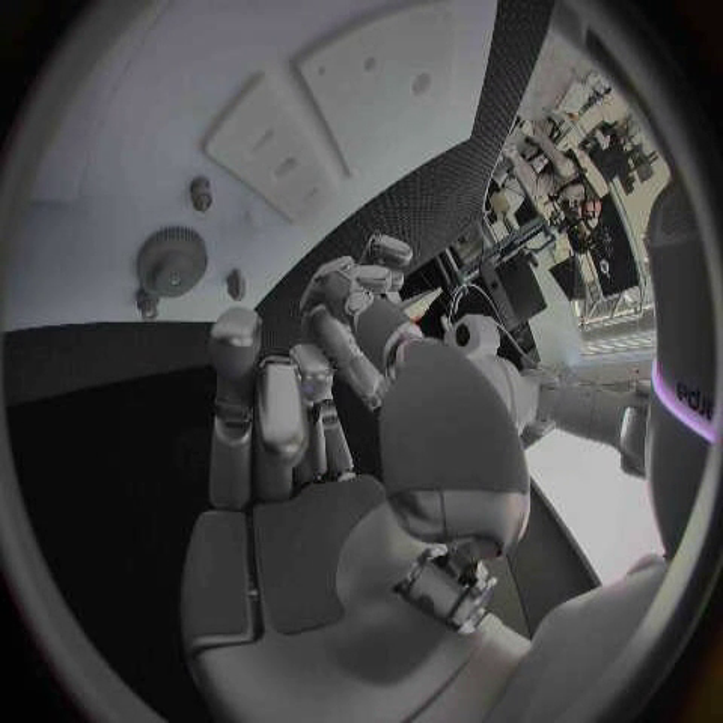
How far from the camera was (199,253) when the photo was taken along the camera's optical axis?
0.127m

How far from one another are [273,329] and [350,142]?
33.0 centimetres

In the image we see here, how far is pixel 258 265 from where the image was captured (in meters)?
0.211

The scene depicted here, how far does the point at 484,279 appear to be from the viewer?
98.6 centimetres

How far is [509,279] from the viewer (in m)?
0.926

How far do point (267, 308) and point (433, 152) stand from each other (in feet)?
0.971

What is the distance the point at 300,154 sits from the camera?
0.116m

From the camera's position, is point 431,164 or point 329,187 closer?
point 329,187

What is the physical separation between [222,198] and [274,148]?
51 millimetres

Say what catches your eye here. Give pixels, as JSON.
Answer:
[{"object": "gear", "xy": [173, 261]}, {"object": "board", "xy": [136, 136]}]

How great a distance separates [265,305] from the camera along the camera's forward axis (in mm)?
301

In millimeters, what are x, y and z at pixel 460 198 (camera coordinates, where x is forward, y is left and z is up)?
(305, -196, 244)

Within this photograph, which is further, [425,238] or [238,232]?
[425,238]

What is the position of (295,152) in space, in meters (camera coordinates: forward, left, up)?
(0.113, 0.043, 0.120)

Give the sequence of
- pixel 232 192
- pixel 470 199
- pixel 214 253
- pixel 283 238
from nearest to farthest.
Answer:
pixel 232 192, pixel 214 253, pixel 283 238, pixel 470 199

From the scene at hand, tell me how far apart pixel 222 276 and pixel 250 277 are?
40mm

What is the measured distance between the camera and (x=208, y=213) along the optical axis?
11.6 cm

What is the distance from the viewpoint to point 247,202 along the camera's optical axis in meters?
0.133
